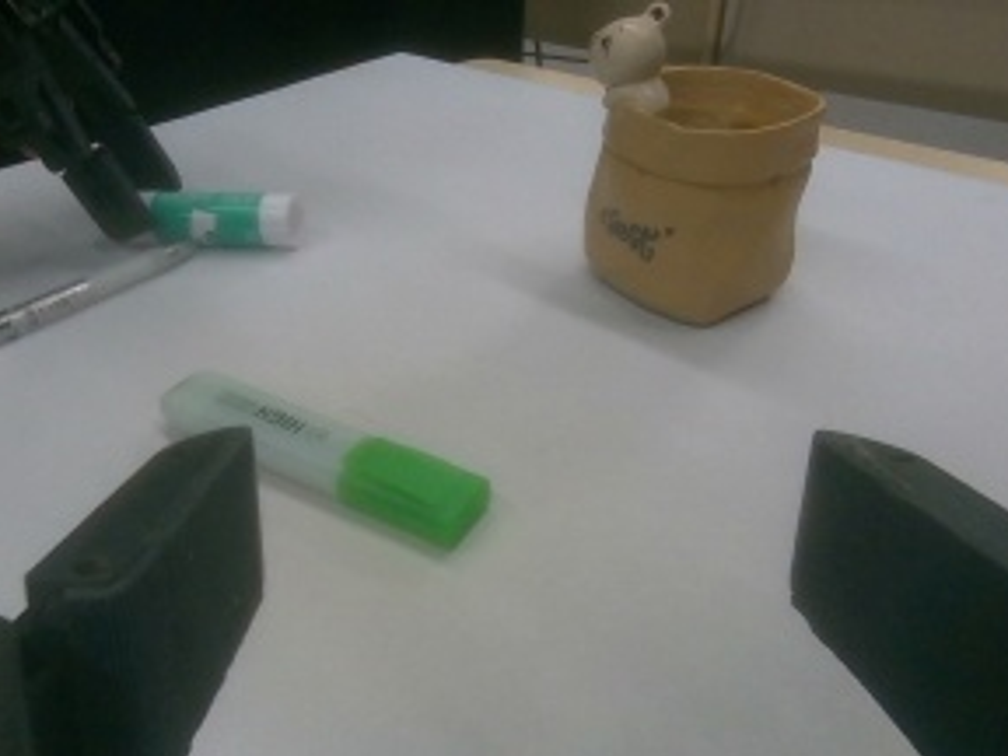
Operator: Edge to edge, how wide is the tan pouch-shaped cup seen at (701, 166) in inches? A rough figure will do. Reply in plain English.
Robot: Roughly 3 in.
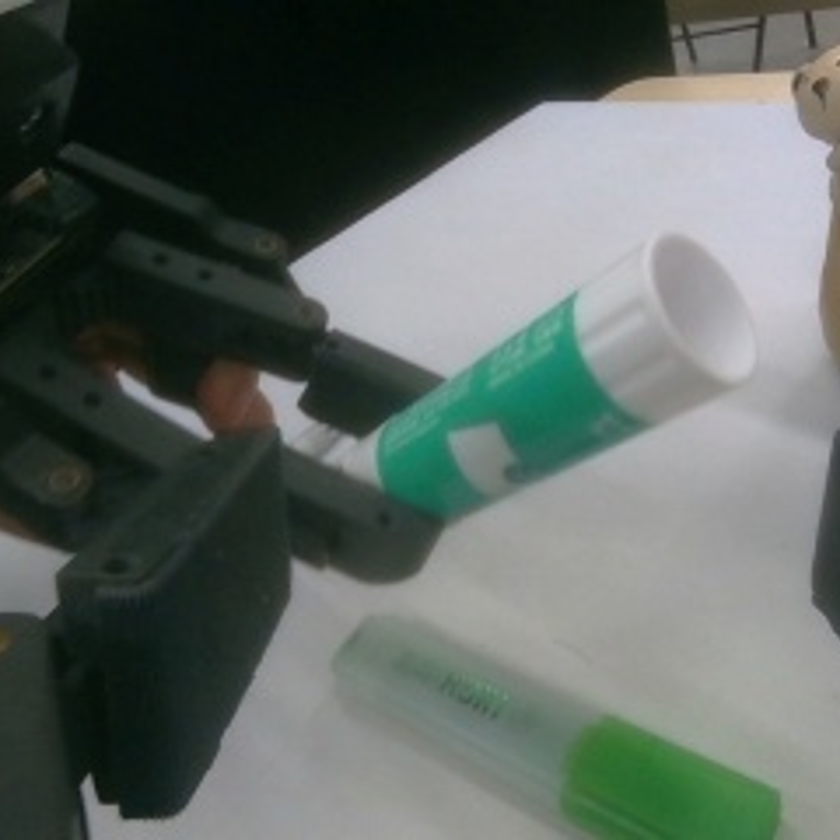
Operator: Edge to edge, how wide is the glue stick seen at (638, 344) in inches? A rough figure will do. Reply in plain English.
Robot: Roughly 1 in.
